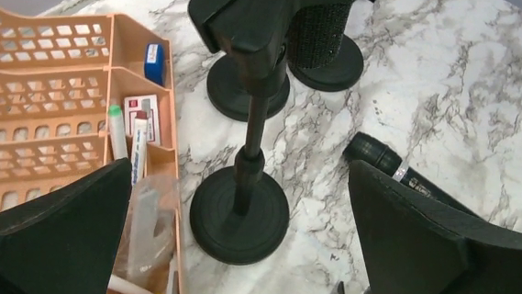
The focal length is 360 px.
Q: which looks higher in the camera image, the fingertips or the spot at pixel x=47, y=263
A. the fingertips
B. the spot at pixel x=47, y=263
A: A. the fingertips
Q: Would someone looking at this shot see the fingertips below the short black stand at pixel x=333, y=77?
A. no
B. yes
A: B. yes
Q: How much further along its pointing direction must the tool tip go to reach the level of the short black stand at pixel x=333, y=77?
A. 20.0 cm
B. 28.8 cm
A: B. 28.8 cm
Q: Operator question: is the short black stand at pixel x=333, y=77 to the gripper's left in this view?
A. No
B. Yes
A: A. No
